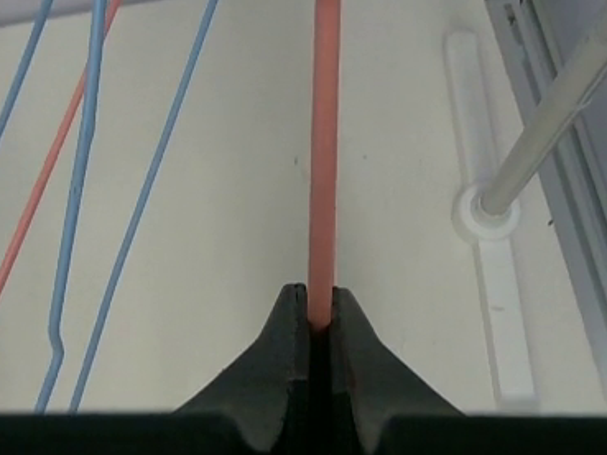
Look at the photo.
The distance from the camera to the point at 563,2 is 66 cm.
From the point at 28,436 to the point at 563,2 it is 73 cm.
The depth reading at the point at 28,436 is 3 cm.
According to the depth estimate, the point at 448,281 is 58 cm from the camera.
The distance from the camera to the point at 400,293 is 58 cm.
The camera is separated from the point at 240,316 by 58 cm.
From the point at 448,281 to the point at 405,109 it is 18 cm.
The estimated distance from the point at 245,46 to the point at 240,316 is 27 cm.
